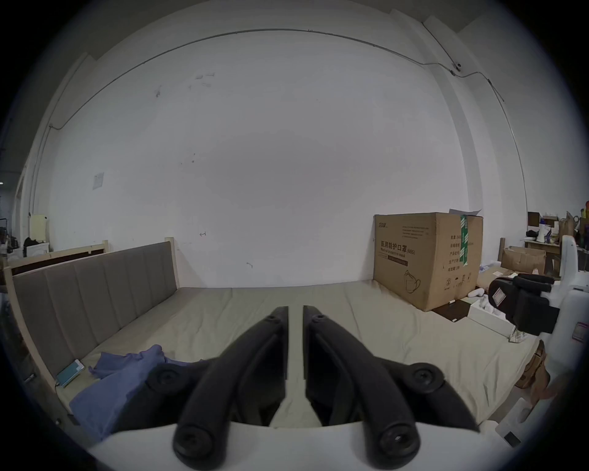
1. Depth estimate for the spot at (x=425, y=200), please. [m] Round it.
1.27 m
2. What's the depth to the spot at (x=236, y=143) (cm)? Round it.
109 cm
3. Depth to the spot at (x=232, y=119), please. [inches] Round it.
42 in
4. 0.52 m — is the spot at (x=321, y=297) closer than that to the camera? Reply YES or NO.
NO
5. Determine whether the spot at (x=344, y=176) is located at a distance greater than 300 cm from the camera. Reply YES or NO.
NO
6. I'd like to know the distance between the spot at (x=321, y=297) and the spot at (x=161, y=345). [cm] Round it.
85 cm
